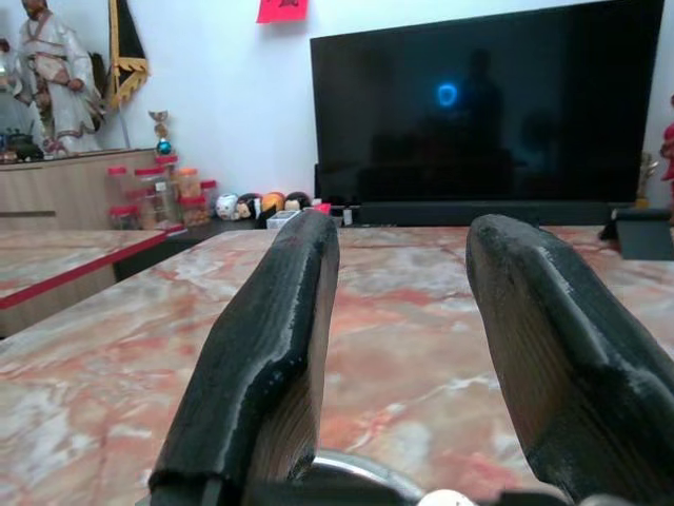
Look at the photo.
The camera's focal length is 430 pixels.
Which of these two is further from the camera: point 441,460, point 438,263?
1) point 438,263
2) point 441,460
1
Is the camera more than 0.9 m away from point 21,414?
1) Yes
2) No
2
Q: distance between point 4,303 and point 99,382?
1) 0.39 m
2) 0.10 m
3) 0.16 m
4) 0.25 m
1
